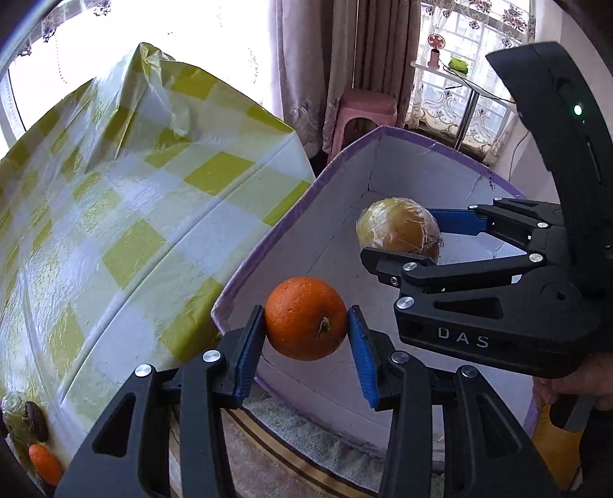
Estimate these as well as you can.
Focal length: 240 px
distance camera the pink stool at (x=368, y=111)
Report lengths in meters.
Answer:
0.910m
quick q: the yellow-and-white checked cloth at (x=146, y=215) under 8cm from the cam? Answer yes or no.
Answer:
no
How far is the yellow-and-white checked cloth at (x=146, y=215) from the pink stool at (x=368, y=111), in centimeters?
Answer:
104.4cm
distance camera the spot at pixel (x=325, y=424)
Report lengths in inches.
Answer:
3.7in
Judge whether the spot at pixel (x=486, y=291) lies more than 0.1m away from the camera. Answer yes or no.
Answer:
no
